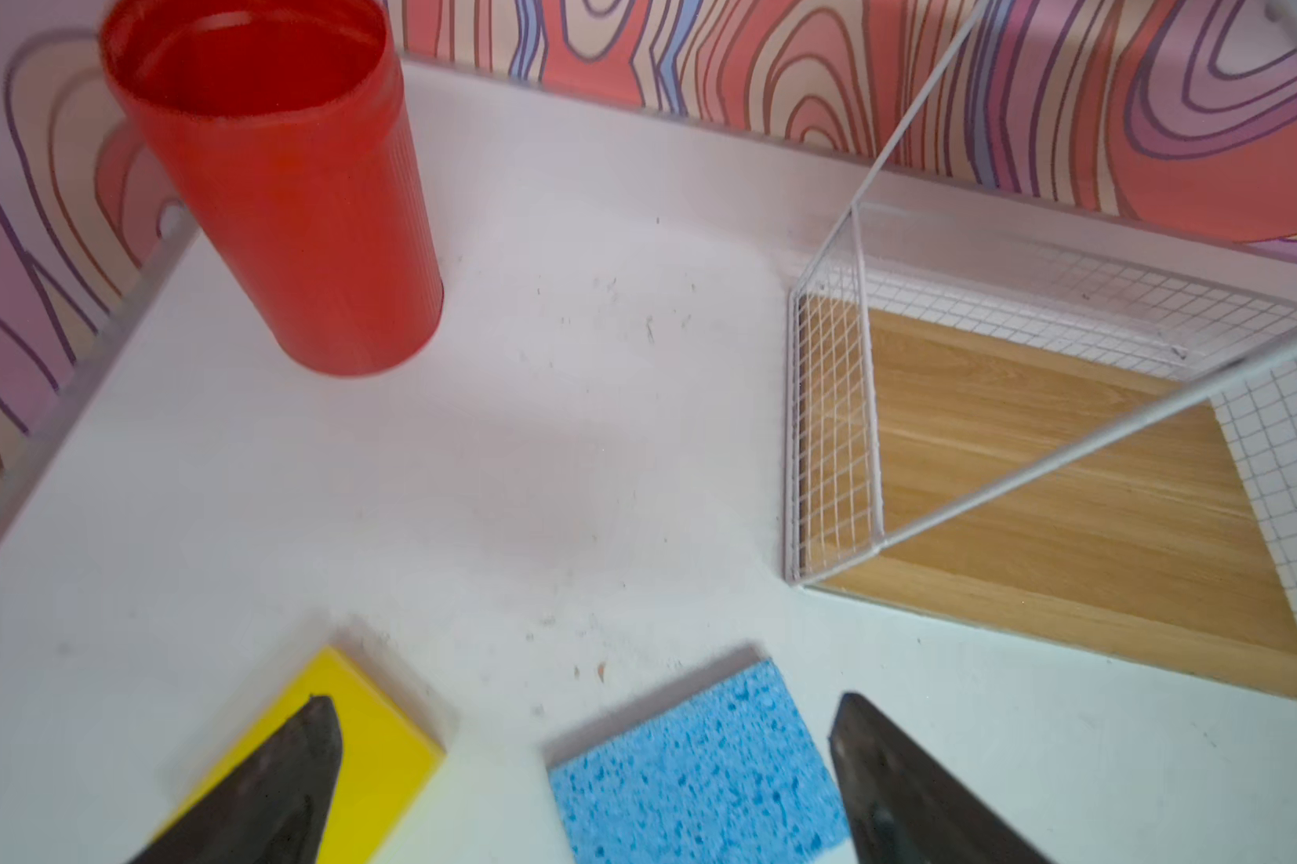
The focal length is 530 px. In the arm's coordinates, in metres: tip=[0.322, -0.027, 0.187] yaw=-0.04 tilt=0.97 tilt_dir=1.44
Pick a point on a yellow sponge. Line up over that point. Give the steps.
Yellow sponge: pixel (394, 758)
Going straight down, the gripper lands at: (532, 735)
Error right in the picture ≈ -0.059 m
Error up in the picture ≈ -0.007 m
Picture right, in the arm's axes = (cos(yaw), sin(yaw)) = (cos(-0.04), sin(-0.04)) = (0.999, -0.040)
Picture up, in the arm's axes = (-sin(yaw), cos(yaw)) = (0.040, 0.999)
Move = error right × picture right + error up × picture up = -0.059 × (0.999, -0.040) + (-0.007) × (0.040, 0.999) = (-0.059, -0.005) m
Target = tip + move = (0.322, -0.027) + (-0.059, -0.005) = (0.263, -0.032) m
Distance to move = √((-0.059)² + (-0.005)²) = 0.059 m
Already lined up (within 0.02 m)? 0.059 ≥ 0.02, so no
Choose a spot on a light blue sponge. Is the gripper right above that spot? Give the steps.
Light blue sponge: pixel (702, 804)
Going straight down, the gripper lands at: (532, 735)
Error right in the picture ≈ 0.077 m
Error up in the picture ≈ -0.027 m
Picture right, in the arm's axes = (cos(yaw), sin(yaw)) = (cos(-0.04), sin(-0.04)) = (0.999, -0.040)
Picture up, in the arm's axes = (-sin(yaw), cos(yaw)) = (0.040, 0.999)
Move = error right × picture right + error up × picture up = 0.077 × (0.999, -0.040) + (-0.027) × (0.040, 0.999) = (0.076, -0.030) m
Target = tip + move = (0.322, -0.027) + (0.076, -0.030) = (0.398, -0.057) m
Distance to move = √(0.076² + (-0.030)²) = 0.082 m
Lined up (within 0.02 m)? 0.082 ≥ 0.02, so no
